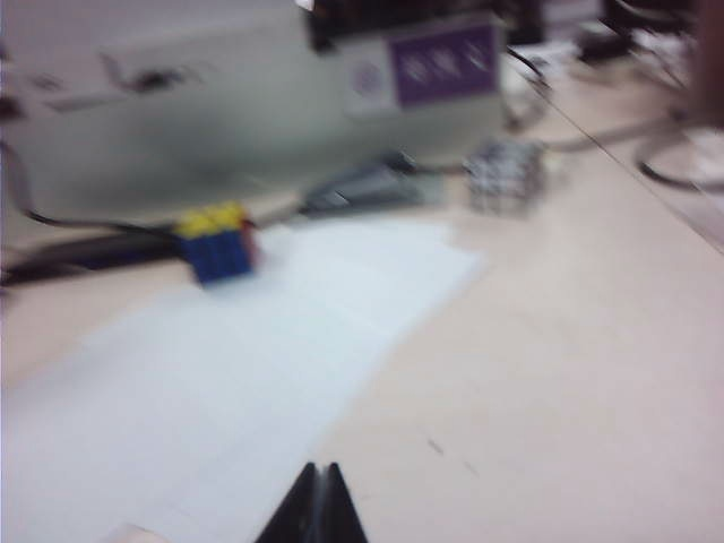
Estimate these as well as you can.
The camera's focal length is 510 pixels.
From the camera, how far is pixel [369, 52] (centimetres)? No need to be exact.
58
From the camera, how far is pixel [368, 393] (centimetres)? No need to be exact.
33
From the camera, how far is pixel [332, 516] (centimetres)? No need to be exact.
8
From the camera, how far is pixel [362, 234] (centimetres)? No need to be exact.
53
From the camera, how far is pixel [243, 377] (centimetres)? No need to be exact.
37
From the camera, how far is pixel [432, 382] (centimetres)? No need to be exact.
33
